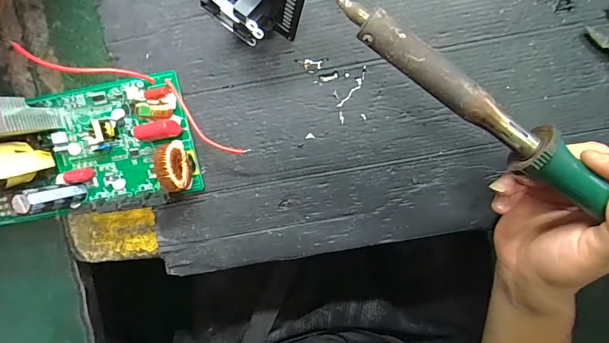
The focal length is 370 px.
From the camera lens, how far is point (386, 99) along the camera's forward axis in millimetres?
286

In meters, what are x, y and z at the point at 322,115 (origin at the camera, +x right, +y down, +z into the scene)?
(0.015, -0.045, 0.294)

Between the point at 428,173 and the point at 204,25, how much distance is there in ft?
0.687

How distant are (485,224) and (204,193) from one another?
23.3cm

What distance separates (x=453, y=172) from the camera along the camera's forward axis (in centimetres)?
28.9

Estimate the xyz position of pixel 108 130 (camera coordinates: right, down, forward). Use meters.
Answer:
(-0.150, -0.031, 0.298)

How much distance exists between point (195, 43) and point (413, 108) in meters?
0.176

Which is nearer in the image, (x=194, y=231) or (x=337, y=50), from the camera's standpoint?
(x=337, y=50)

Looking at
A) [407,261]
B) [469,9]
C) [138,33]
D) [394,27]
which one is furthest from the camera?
[407,261]

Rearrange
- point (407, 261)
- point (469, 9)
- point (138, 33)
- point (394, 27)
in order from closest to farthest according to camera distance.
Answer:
point (394, 27)
point (469, 9)
point (138, 33)
point (407, 261)

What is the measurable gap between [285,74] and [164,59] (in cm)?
9.5

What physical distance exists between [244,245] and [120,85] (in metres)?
0.159

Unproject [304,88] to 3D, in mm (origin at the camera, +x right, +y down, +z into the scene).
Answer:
(1, -65, 293)

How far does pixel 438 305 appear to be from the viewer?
0.391 metres

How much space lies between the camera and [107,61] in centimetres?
30.4

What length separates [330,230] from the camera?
1.006 ft

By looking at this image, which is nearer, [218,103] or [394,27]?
[394,27]

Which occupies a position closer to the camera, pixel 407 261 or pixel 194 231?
pixel 194 231

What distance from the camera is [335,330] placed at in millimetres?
387

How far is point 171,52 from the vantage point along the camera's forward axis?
297 mm

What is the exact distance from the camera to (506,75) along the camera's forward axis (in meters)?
0.276

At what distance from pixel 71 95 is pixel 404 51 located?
0.262 meters

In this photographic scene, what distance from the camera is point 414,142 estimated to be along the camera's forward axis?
290mm
